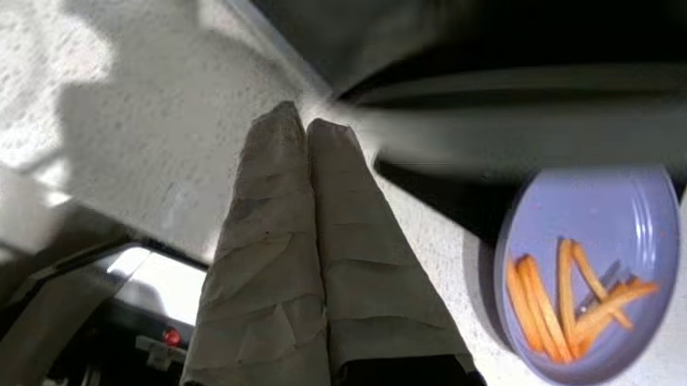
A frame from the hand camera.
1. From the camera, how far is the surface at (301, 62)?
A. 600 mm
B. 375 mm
B. 375 mm
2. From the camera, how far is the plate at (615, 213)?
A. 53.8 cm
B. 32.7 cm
A. 53.8 cm
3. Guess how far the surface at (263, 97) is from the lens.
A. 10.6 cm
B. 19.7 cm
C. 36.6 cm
C. 36.6 cm
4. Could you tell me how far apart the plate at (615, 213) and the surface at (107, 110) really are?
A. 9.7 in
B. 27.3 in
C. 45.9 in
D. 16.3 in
D. 16.3 in
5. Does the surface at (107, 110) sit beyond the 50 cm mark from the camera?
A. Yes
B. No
B. No
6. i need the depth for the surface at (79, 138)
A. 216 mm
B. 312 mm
B. 312 mm
